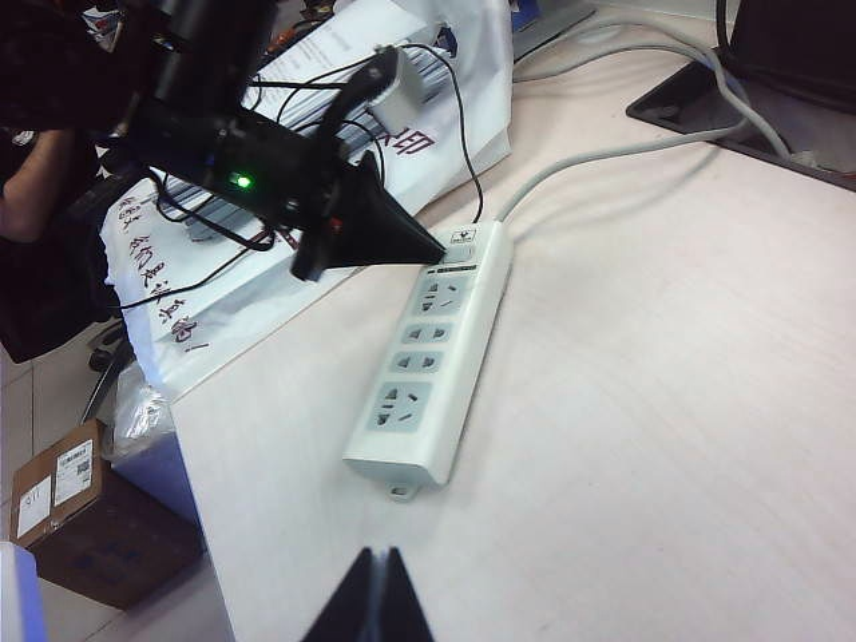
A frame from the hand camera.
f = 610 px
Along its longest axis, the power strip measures 0.196 metres.
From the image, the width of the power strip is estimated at 0.059 metres.
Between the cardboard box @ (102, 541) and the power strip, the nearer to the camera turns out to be the power strip.
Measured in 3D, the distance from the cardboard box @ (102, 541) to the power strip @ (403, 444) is 1.100 metres.
